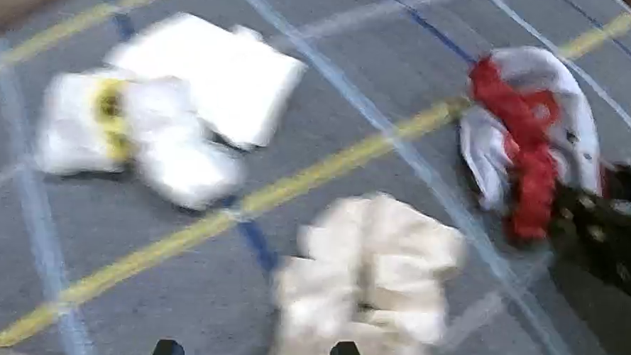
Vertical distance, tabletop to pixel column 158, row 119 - 4 centimeters.
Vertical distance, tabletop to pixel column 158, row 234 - 0 centimeters.
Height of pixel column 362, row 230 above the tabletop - 3 centimeters.
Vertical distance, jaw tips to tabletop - 7 centimeters.
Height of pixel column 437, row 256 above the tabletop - 3 centimeters.
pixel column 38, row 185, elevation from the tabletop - 0 centimeters.
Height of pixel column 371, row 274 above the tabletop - 3 centimeters.
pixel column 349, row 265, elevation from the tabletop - 3 centimeters.
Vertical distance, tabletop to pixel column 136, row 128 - 4 centimeters.
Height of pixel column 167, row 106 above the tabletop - 4 centimeters.
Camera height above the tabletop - 20 centimeters.
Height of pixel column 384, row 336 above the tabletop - 3 centimeters.
